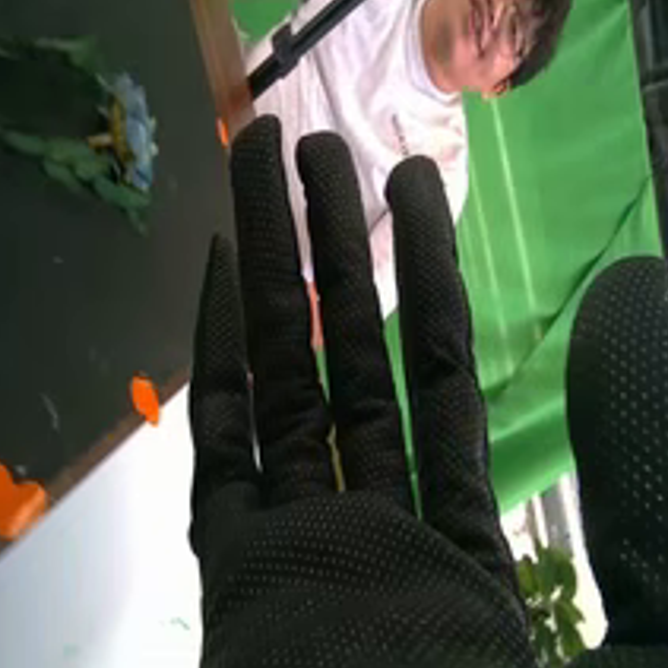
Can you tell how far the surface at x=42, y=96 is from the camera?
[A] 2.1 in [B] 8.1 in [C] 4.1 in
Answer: [B]
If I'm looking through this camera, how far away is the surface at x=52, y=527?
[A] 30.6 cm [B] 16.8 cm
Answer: [B]
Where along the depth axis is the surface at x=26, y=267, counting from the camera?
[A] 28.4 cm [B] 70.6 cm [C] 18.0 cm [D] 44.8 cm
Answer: [C]
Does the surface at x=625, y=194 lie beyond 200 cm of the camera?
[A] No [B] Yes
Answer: [A]
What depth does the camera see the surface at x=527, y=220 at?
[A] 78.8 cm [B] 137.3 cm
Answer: [B]
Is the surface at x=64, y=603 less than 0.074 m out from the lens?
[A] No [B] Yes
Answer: [A]
